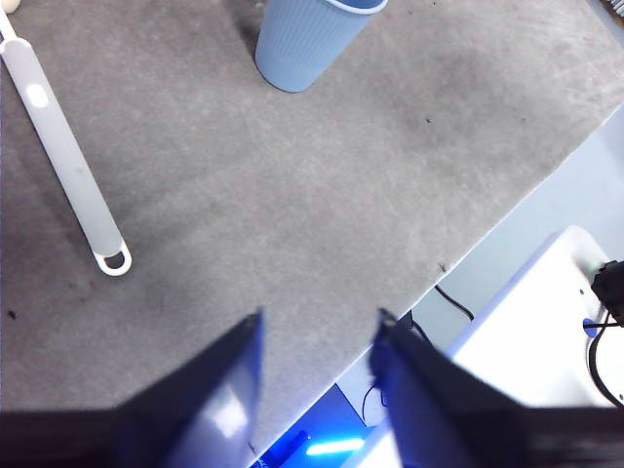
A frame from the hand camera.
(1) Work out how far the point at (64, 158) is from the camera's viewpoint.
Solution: 27.5 centimetres
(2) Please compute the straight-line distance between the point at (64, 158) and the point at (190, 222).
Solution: 8.5 centimetres
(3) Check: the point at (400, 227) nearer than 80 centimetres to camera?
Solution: yes
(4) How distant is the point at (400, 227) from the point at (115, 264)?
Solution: 23.0 centimetres
